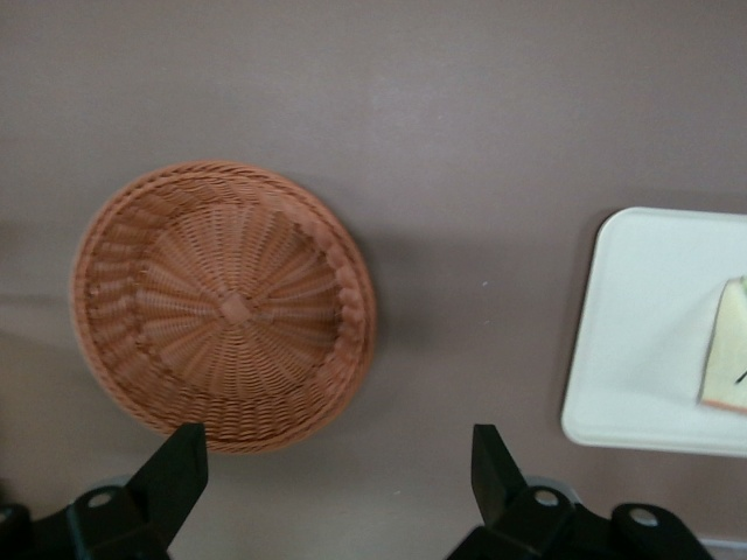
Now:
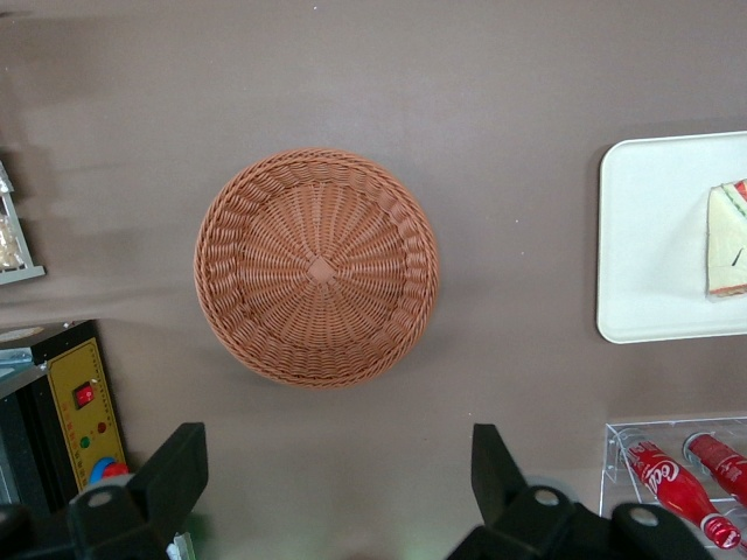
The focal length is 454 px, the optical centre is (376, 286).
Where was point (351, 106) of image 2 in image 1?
[297, 112]
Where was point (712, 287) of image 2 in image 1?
[706, 396]
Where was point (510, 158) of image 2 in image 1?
[488, 206]
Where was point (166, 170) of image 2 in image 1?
[56, 157]
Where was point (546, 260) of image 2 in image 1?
[513, 335]
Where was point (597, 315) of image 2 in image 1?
[563, 406]
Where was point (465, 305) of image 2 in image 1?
[407, 372]
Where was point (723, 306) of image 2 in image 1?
[714, 419]
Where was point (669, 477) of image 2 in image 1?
out of view
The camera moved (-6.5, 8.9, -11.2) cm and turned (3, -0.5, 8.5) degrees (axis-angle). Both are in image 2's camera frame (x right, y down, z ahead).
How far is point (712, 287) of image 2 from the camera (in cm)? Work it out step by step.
Match in image 1: (706, 396)
Lens distortion: small
Corrected for the turn = (706, 396) rotated by (-3, 0.5, -8.5) degrees = (731, 371)
Parallax in y = 371 - 287 = 84 px
Pixels from centre = 371 - 286 = 85 px
Depth = (focal length × move down - pixels from centre × move ahead) / parallax = (454 × 8.9 - 85 × (-11.2)) / 84 = (4040.6 - (-952)) / 84 = 4992.6 / 84 = 59.4 cm
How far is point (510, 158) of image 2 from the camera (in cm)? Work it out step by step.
Match in image 1: (488, 206)
Lens distortion: small
Corrected for the turn = (488, 206) rotated by (-3, 0.5, -8.5) degrees = (480, 214)
Parallax in y = 214 - 158 = 56 px
Pixels from centre = 214 - 286 = -72 px
Depth = (focal length × move down - pixels from centre × move ahead) / parallax = (454 × 8.9 - (-72) × (-11.2)) / 56 = (4040.6 - 806.4) / 56 = 3234.2 / 56 = 57.8 cm
